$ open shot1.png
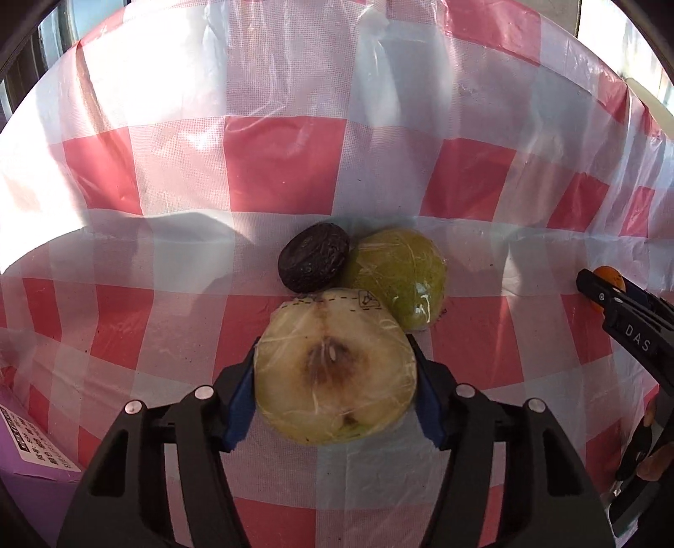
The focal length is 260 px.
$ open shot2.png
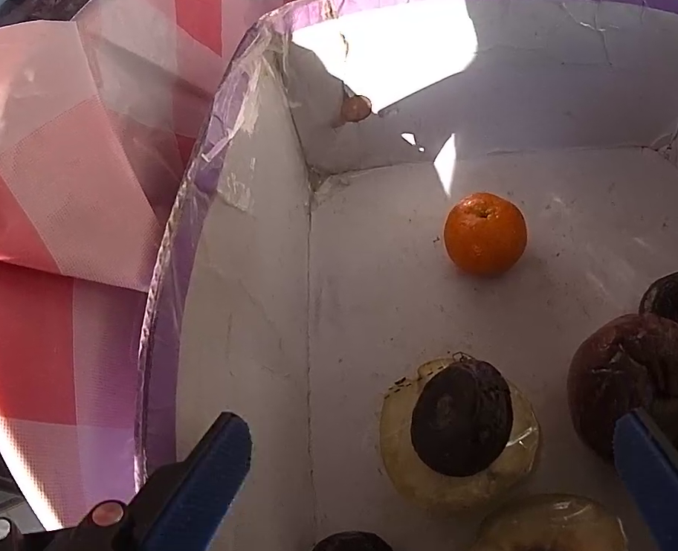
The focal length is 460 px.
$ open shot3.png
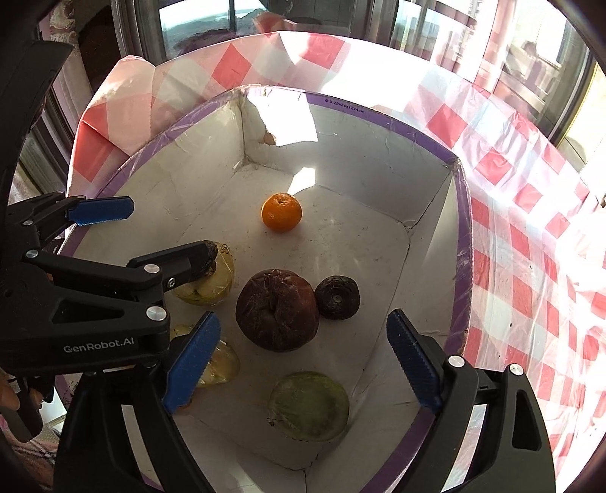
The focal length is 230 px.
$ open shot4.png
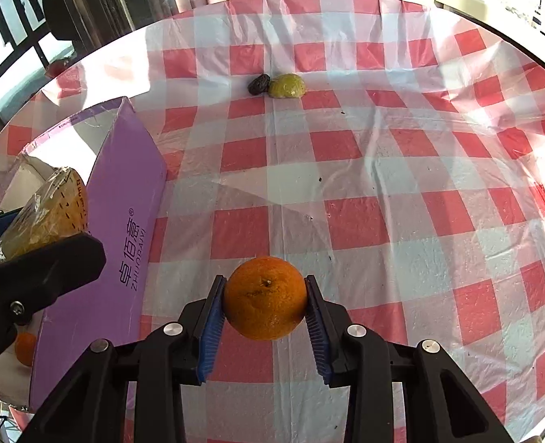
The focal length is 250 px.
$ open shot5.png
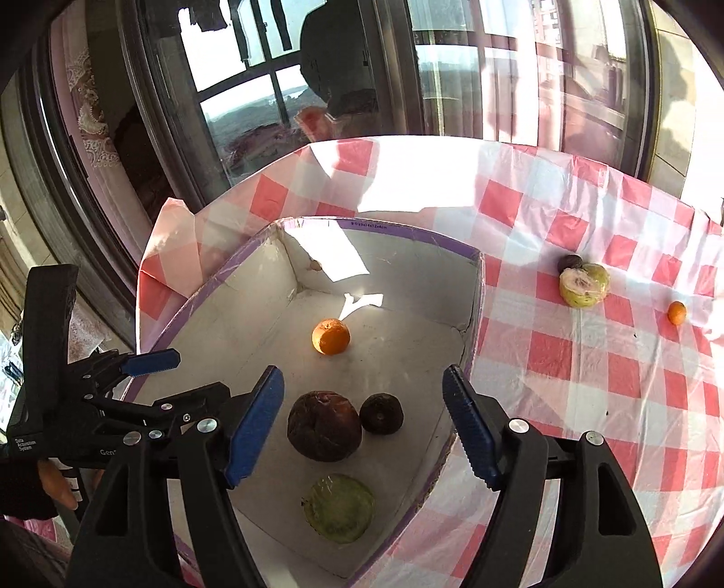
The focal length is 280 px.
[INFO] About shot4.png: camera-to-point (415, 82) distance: 353 millimeters
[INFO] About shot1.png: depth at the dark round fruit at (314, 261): 123 millimeters
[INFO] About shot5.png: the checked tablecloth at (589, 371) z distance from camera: 235 millimeters
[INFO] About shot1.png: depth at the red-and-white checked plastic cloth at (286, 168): 117 millimeters
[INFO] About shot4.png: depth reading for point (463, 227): 213 millimeters
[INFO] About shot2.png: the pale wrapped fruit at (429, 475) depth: 155 millimeters
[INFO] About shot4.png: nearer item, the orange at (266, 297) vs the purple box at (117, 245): the orange
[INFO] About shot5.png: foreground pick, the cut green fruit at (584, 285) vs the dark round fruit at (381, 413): the dark round fruit
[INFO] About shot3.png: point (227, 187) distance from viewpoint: 281 millimeters
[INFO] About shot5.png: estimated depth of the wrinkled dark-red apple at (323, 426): 206 millimeters
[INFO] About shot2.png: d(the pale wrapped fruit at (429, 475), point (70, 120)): 166 millimeters
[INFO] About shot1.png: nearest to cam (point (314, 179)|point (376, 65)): point (376, 65)
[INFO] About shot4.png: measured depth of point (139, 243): 213 millimeters
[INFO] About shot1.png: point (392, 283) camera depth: 119 millimeters
